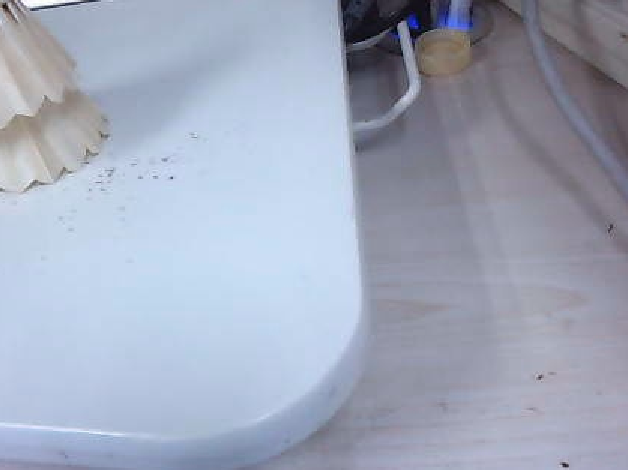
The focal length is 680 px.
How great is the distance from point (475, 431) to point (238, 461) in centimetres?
8.6

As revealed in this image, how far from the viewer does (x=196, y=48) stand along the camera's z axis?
1.115ft

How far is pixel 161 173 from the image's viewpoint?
0.262 meters

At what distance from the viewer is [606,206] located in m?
0.296

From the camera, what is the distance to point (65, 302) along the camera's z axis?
8.46 inches

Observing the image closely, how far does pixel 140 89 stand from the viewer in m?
0.317

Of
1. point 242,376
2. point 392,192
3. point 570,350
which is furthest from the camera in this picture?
point 392,192

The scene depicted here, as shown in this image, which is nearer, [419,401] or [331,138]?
[419,401]

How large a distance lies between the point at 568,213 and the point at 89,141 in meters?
0.202

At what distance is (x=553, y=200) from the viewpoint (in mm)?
303

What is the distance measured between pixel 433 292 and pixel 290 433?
0.369 ft

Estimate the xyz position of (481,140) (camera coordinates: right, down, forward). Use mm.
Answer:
(83, -47, 345)

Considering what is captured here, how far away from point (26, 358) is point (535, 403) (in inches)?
6.37

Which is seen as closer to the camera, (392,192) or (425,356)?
(425,356)

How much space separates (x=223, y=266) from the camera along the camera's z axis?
216 mm

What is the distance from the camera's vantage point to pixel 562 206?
0.300 metres

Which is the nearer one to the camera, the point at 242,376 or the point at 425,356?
the point at 242,376

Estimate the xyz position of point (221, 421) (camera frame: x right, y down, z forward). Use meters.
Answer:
(-0.024, 0.047, 0.173)

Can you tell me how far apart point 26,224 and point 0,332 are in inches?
2.16

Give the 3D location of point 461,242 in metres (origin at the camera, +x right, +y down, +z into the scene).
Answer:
(0.062, 0.003, 0.291)

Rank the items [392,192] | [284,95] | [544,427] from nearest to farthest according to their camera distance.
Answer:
[544,427] < [284,95] < [392,192]

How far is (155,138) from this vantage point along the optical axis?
11.11 inches

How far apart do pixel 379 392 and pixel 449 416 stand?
0.025 m
